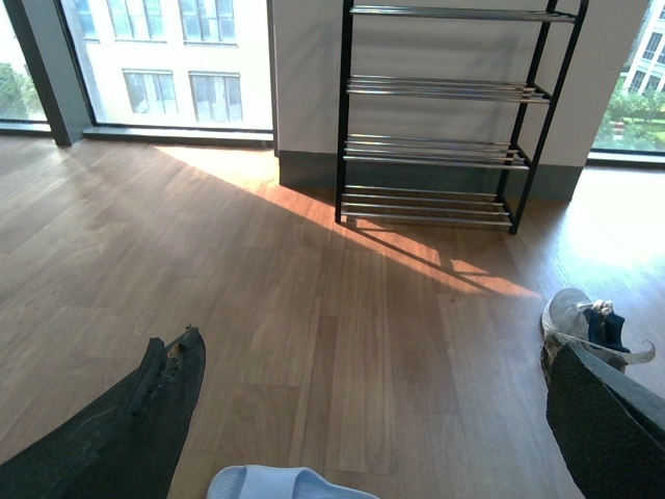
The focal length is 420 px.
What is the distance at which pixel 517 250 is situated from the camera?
104.9 centimetres

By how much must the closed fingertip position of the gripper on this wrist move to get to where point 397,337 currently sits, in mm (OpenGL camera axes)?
(116, -137, -694)

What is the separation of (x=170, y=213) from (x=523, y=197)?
997 mm

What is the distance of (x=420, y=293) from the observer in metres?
0.904

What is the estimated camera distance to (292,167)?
131.1 cm

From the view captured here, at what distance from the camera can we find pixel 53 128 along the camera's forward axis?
1.585m

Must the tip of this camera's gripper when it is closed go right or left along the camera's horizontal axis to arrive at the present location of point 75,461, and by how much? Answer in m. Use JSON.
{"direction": "left", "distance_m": 0.046}

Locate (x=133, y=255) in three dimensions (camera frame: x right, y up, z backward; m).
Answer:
(-0.492, -0.001, -1.021)

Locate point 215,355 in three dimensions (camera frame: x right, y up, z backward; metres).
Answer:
(-0.213, -0.183, -0.755)

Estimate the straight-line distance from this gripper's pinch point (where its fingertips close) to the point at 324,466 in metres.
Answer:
0.561

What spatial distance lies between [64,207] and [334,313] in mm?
928

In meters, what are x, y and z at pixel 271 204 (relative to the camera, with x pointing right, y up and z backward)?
(-0.184, 0.153, -1.259)

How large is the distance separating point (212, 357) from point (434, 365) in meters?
0.400

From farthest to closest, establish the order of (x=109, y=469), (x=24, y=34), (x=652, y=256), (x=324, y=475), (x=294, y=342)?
1. (x=24, y=34)
2. (x=652, y=256)
3. (x=294, y=342)
4. (x=324, y=475)
5. (x=109, y=469)

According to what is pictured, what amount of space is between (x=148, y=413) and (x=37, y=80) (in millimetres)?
1874

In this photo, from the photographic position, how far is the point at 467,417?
25.64 inches

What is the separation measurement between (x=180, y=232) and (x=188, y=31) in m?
0.844

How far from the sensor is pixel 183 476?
575 millimetres

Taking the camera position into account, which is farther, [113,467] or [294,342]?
[294,342]

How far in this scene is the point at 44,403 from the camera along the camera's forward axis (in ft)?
2.182

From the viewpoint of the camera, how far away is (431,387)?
70.0cm

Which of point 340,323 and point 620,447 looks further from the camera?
point 340,323

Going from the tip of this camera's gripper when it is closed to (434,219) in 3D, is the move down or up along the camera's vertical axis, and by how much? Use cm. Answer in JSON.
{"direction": "up", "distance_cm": 11.8}

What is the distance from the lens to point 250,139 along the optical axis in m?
1.620

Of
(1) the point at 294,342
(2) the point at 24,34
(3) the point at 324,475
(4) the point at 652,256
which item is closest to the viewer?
(3) the point at 324,475

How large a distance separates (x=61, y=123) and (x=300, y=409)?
1540mm

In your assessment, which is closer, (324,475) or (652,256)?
(324,475)
